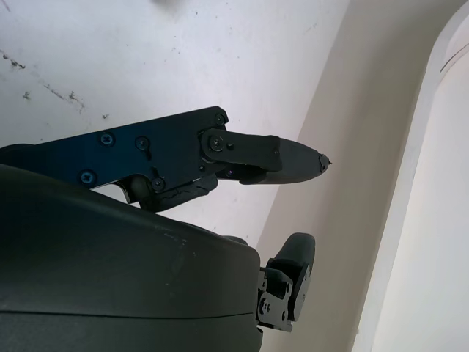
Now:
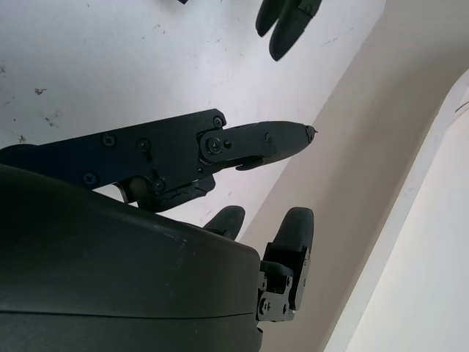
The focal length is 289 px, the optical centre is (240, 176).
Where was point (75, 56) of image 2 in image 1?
[123, 83]
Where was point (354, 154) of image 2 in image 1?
[357, 126]
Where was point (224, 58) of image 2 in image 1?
[227, 62]
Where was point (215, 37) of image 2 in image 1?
[217, 46]
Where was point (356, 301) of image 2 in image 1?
[387, 253]
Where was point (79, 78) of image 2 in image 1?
[127, 100]
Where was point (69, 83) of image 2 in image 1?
[121, 105]
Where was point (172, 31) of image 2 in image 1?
[185, 49]
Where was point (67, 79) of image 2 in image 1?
[120, 102]
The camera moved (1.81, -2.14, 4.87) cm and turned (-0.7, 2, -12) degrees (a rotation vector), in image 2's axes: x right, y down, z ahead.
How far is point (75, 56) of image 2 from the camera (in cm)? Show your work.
Same point in image 1: (123, 83)
Lens distortion: small
With the camera's turn undone = (123, 83) rotated by (0.7, -2, 12) degrees = (133, 54)
Parallax in x = 133 - 75 = 58 px
Pixels from centre = 133 - 240 = -107 px
Depth = (focal length * move right - pixels from centre * move ahead) / parallax = (289 * 1.81 - (-107) * 4.87) / 58 = (523.09 - (-521.09)) / 58 = 1044.18 / 58 = 18.0 cm
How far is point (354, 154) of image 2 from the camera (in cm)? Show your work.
Same point in image 1: (357, 126)
Lens distortion: small
With the camera's turn undone = (357, 126) rotated by (0.7, -2, 12) degrees = (354, 147)
Parallax in y = 147 - 154 = -7 px, too small to triangulate
Depth by eye ~ 67.4 cm
